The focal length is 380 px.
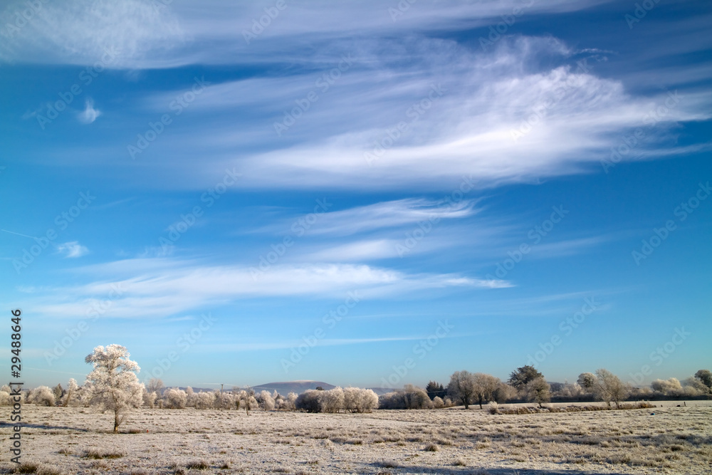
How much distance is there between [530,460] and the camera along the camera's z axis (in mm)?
20297

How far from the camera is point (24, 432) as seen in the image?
33281 mm

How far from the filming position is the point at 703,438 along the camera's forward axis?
2330 cm

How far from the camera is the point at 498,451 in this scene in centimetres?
2362

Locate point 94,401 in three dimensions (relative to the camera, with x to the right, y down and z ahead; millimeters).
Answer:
(-23039, 14419, 33594)

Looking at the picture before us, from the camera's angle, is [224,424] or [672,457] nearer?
[672,457]

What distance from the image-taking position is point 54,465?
17734 mm

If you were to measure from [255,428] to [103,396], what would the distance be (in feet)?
52.4

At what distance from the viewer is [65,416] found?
52094 millimetres

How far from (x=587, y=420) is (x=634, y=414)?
11589 millimetres

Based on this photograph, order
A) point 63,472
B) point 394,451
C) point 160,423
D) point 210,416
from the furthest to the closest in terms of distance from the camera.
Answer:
point 210,416 > point 160,423 > point 394,451 > point 63,472

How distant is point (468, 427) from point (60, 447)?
3374 centimetres

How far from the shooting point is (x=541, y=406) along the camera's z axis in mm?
79750

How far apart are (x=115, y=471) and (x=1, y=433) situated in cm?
2592

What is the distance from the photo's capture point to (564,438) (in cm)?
2766

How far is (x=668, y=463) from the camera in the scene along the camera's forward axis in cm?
1770

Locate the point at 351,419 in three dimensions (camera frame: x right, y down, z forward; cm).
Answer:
(-77, 3046, 6375)

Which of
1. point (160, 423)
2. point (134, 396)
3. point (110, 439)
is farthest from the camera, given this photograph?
point (160, 423)

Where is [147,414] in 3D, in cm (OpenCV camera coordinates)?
(-3564, 3023, 6506)

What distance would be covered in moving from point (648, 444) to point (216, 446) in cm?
2757

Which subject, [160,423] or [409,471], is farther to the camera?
[160,423]

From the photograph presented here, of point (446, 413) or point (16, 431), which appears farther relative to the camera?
point (446, 413)

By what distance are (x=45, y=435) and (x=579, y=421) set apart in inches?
2014
